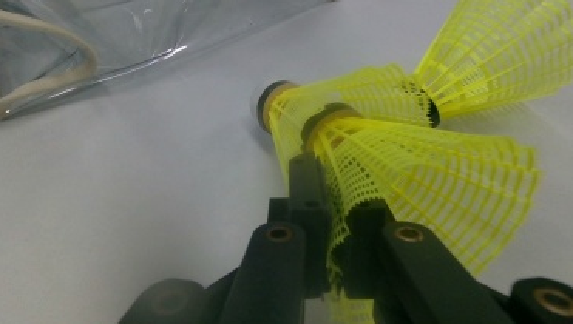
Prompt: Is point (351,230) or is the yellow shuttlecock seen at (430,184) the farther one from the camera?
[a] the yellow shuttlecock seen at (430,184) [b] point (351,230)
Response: [a]

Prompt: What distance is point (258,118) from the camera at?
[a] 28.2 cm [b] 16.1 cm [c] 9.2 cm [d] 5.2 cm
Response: [b]

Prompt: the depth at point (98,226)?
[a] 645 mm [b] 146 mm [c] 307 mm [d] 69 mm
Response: [b]

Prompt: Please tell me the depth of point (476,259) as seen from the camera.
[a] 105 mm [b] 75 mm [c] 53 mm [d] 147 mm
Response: [a]

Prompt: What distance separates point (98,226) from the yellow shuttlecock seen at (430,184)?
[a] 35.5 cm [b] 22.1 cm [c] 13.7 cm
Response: [c]

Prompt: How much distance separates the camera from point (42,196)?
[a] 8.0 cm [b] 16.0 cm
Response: [b]

